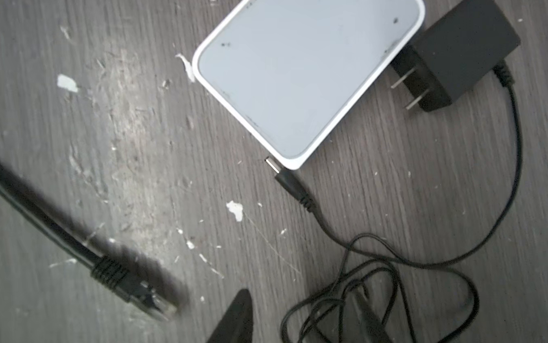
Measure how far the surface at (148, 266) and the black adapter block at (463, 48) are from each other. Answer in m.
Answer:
0.189
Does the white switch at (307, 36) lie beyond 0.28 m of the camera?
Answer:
No
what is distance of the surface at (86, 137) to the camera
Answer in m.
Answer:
0.151
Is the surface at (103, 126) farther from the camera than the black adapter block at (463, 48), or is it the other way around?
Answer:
surface at (103, 126)
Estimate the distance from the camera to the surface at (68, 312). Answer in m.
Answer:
0.154
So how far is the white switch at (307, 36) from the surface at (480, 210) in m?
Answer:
0.134
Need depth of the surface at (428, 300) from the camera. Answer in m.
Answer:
0.152
